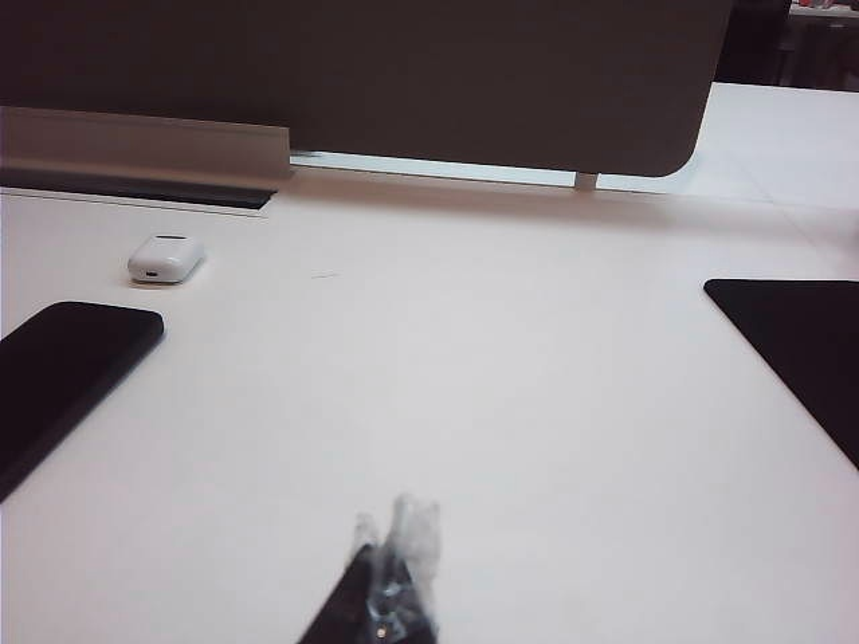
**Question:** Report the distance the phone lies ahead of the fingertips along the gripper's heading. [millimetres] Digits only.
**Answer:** 224

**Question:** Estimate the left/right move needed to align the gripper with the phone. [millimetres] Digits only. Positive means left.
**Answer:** 208

